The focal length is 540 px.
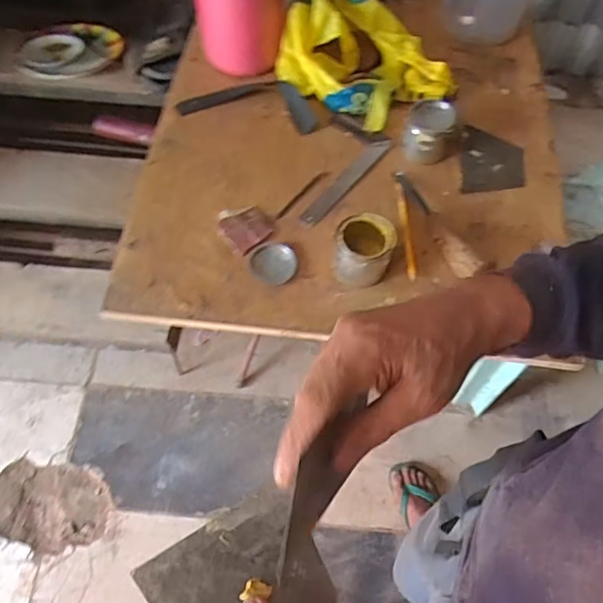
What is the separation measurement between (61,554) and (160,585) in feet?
3.400

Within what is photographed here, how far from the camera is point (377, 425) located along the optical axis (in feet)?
1.104

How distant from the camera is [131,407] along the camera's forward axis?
4.506 ft

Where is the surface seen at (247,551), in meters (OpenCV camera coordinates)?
(-0.038, 0.176, 0.373)

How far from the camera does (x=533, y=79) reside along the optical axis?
0.903m

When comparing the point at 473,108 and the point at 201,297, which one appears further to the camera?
the point at 473,108

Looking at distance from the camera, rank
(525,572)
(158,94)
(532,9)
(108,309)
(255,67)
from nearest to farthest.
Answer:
(525,572), (108,309), (255,67), (158,94), (532,9)

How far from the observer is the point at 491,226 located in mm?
761

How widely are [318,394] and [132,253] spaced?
0.486 meters

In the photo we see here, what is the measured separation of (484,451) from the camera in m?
1.378

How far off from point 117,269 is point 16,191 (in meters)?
0.696

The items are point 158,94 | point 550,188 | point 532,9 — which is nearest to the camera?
point 550,188

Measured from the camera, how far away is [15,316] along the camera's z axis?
1.244 metres

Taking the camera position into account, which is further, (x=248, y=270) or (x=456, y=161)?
(x=456, y=161)

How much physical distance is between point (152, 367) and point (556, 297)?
121.2cm

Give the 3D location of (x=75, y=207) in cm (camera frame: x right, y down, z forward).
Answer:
(-51.9, -21.4, 121.4)

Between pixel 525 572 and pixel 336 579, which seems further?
pixel 336 579

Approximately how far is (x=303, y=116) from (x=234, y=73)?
0.489 ft

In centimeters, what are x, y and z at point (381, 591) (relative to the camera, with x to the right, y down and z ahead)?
(17.8, 65.2, 120.1)

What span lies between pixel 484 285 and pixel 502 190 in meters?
0.480

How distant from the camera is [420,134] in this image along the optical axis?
0.768 metres

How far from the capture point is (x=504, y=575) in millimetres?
337

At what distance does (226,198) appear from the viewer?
2.535 ft
